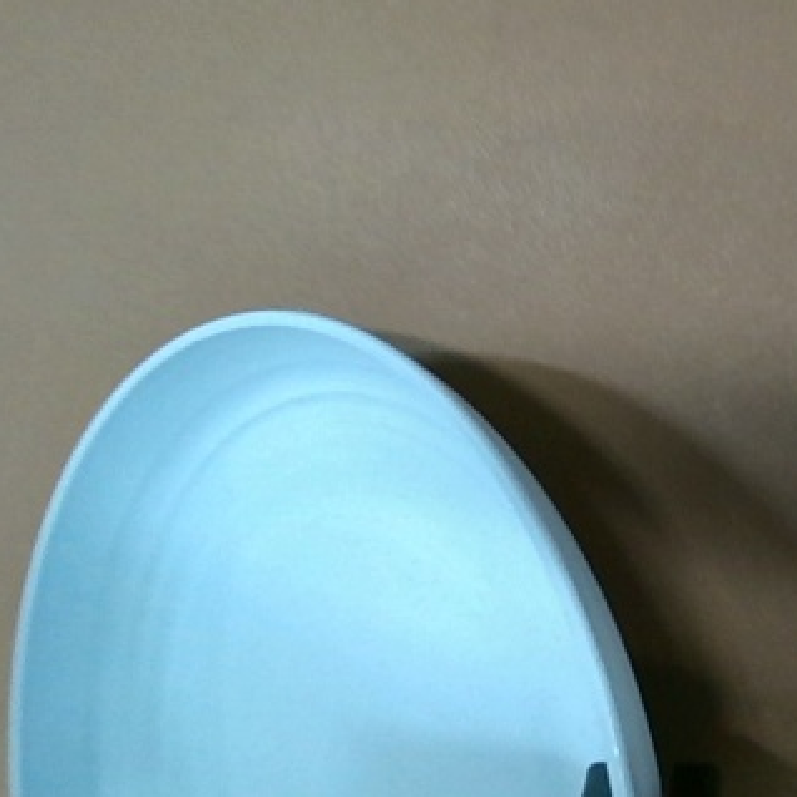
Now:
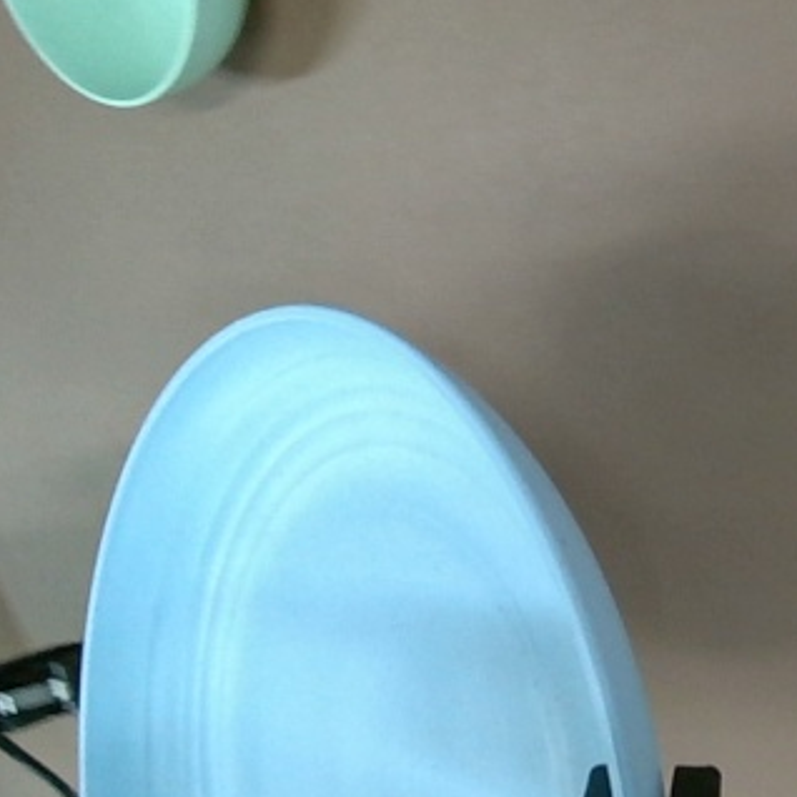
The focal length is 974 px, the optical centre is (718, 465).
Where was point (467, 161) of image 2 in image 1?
out of view
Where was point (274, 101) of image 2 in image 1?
out of view
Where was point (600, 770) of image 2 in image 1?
on the gripper
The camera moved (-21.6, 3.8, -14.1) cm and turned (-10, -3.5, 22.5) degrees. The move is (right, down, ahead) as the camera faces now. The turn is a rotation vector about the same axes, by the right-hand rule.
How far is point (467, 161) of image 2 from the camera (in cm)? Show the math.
Same point in image 1: out of view, so can't triangulate
Estimated depth ~ 44.9 cm
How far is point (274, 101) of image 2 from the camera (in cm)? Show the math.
Same point in image 1: out of view, so can't triangulate
Estimated depth ~ 48.4 cm
